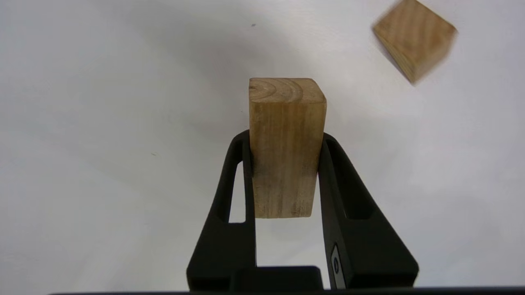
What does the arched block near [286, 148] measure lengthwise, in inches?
2.5
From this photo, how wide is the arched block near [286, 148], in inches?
1.1
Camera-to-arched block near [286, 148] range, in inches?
4.2
